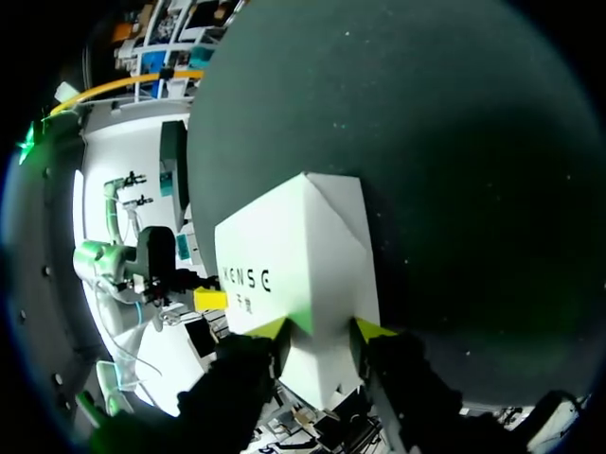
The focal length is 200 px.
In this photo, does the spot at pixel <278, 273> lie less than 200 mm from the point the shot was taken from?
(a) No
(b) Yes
b
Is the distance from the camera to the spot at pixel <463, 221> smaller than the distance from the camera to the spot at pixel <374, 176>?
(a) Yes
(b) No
a
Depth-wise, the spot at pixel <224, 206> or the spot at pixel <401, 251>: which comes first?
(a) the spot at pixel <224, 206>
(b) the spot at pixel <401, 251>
b
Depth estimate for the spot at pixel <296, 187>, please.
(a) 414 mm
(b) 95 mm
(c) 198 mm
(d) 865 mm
b
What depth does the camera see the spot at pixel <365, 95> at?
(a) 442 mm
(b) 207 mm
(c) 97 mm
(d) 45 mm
c
